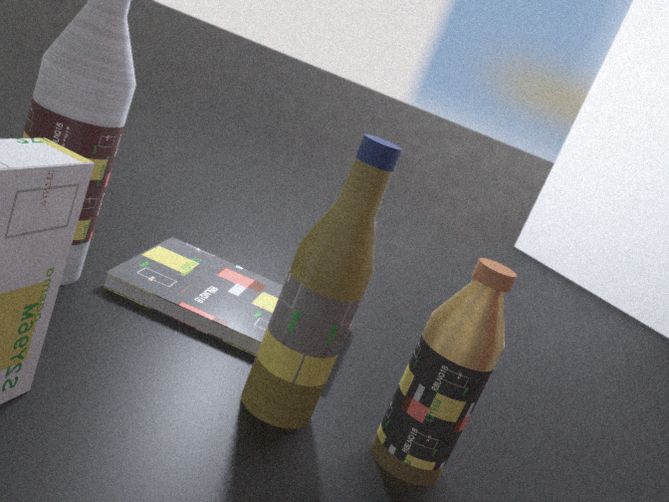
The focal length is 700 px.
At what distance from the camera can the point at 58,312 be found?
581 mm

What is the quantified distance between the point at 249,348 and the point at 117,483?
0.229 meters

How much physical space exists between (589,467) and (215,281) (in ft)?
1.362

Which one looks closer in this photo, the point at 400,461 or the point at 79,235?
the point at 400,461

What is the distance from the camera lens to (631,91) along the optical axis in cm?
139.4

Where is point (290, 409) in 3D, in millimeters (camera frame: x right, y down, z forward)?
(-34, 123, 542)

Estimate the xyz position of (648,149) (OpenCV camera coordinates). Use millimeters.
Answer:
(609, -196, 1359)

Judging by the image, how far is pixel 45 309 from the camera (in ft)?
1.468

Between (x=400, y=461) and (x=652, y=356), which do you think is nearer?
(x=400, y=461)

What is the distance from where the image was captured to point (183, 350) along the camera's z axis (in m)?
0.601

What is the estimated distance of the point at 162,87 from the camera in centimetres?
178.1

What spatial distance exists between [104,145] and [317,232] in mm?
209

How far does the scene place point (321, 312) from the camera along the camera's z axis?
1.694ft

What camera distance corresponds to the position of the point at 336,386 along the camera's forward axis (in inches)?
25.32

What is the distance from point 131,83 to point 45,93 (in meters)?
0.069

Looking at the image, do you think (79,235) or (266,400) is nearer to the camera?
(266,400)

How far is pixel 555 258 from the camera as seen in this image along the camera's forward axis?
4.878ft
